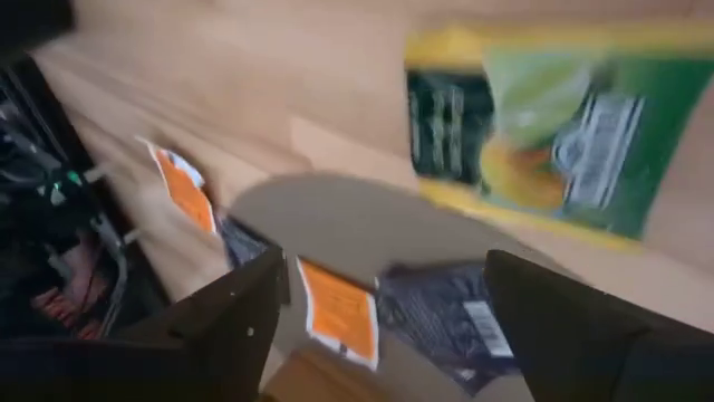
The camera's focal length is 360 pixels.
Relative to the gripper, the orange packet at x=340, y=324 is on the left.
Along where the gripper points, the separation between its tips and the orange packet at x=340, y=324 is 12cm.
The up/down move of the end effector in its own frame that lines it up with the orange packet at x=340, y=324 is 12cm down.
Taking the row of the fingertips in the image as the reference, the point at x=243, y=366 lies below it.
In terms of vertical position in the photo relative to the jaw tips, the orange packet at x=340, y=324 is further down.
